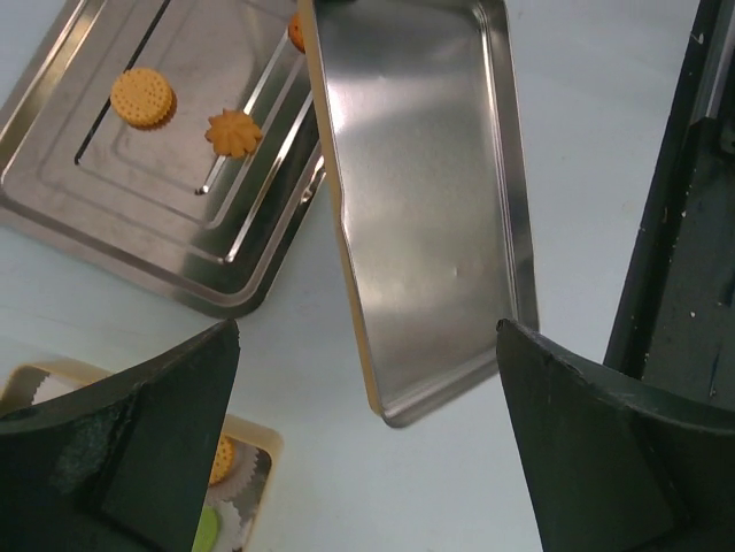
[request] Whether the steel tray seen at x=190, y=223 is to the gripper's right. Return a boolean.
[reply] False
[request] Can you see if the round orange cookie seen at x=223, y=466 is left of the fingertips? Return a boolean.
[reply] True
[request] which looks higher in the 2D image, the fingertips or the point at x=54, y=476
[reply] The fingertips
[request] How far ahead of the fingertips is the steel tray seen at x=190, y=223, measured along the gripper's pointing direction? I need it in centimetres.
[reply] 18.9
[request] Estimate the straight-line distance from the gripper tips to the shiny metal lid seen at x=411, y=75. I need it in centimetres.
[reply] 12.0
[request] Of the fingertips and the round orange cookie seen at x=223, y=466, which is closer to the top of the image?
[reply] The fingertips
